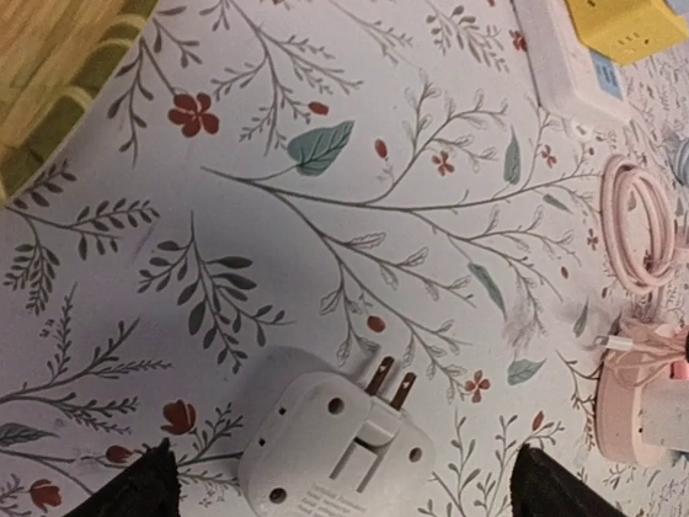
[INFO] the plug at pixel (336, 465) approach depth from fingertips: 2.6cm
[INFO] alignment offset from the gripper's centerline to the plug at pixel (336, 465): Left 0.3cm, down 3.0cm
